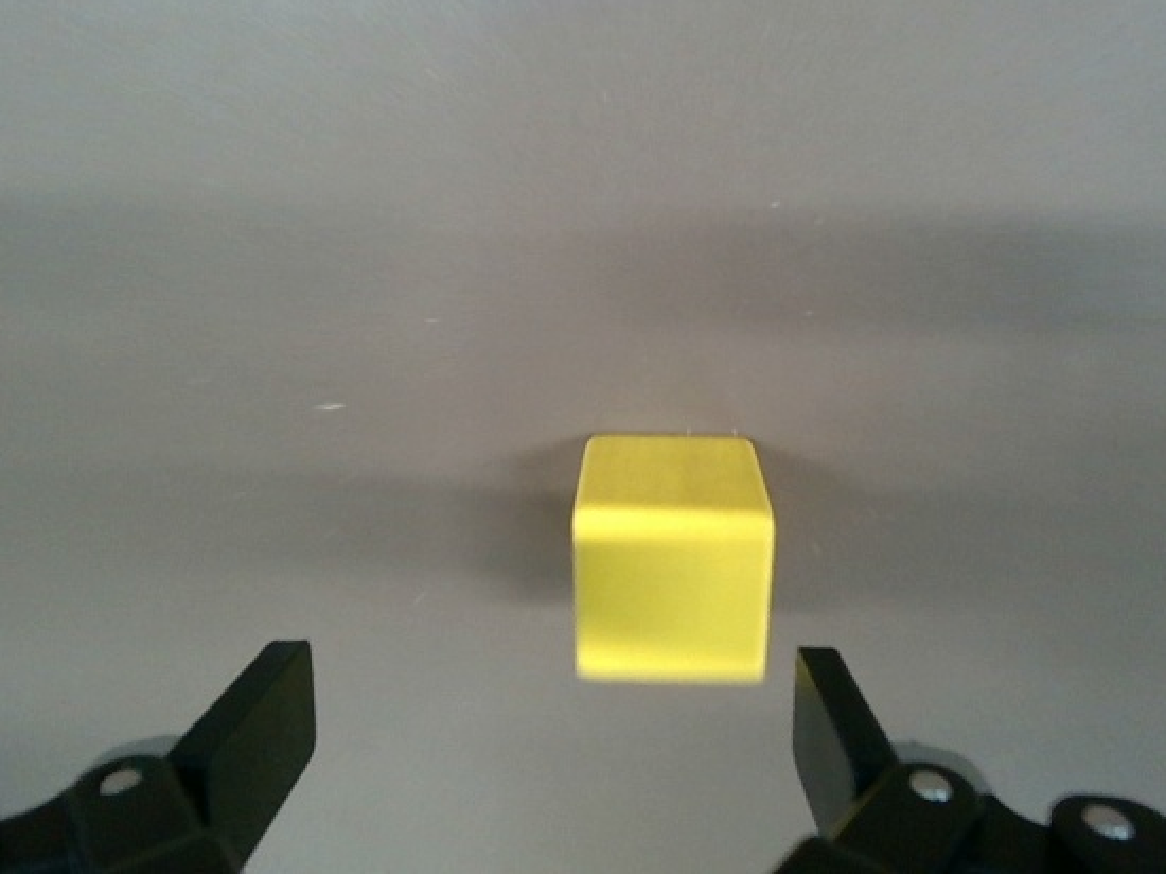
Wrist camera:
The physical length of the block comes to roughly 6.7 cm.
From the image, the width of the block is estimated at 4.8 cm.
From the viewpoint of this photo, the block is 19.7 cm away.
